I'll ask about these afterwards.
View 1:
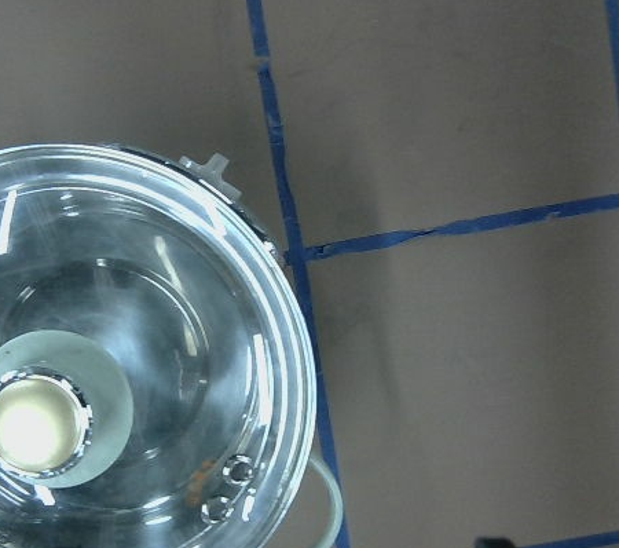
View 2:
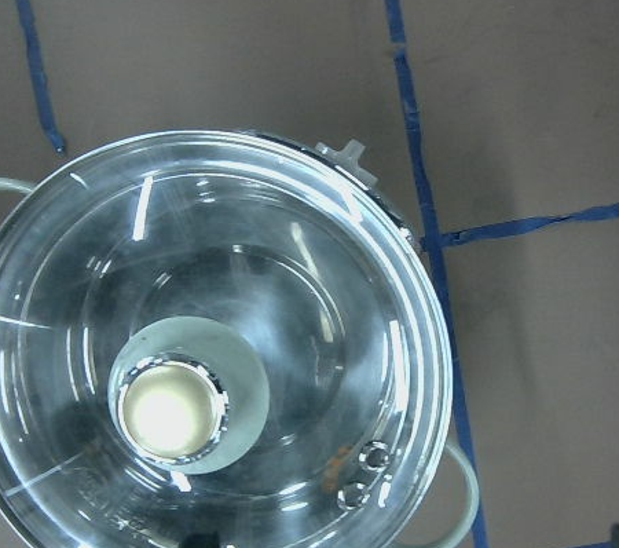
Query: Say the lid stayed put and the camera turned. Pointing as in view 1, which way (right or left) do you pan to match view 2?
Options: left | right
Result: left
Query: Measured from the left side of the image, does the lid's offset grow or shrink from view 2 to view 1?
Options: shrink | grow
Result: shrink
